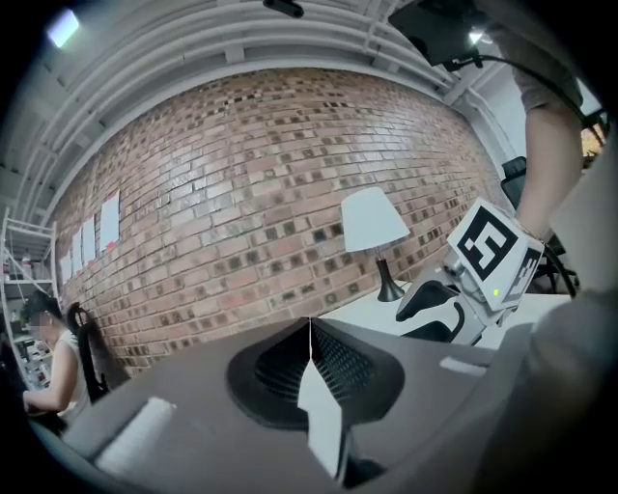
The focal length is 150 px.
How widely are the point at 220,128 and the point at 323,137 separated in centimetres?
51.0

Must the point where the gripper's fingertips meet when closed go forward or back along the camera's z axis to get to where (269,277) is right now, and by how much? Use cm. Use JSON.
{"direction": "forward", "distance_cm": 38.8}

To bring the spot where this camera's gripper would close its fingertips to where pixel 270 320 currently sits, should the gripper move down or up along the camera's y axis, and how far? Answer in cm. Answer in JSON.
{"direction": "down", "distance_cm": 21.9}

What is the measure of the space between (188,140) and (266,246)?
0.69 m

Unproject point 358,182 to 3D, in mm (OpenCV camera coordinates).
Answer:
(224, -276, 593)

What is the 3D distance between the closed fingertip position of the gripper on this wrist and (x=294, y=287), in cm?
41.1

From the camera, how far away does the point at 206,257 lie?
1.544 ft

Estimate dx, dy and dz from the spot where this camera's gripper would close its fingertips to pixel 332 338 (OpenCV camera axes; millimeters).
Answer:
(7, 4, -30)

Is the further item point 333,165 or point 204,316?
point 333,165

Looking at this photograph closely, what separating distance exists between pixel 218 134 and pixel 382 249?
3.024ft

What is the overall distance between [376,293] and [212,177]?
801 millimetres

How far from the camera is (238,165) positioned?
1.722 ft

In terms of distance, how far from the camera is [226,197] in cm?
50.4

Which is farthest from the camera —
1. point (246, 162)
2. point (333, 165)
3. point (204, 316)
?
point (333, 165)

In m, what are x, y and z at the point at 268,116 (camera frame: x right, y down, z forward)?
(-0.195, -0.652, 0.577)

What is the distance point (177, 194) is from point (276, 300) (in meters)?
0.60

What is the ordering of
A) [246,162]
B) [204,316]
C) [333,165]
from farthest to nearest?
[333,165]
[246,162]
[204,316]

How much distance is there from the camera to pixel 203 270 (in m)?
0.46

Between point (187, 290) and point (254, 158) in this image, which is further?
point (254, 158)

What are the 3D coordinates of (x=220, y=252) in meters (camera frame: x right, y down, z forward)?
(-0.315, 0.026, 0.481)

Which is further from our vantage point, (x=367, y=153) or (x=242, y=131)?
(x=367, y=153)

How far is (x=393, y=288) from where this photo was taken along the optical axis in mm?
434

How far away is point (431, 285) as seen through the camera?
160 mm

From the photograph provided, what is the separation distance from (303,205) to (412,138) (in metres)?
0.93

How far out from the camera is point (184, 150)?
0.50 metres

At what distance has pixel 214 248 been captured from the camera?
479 millimetres

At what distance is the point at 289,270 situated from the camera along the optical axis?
50.9 centimetres
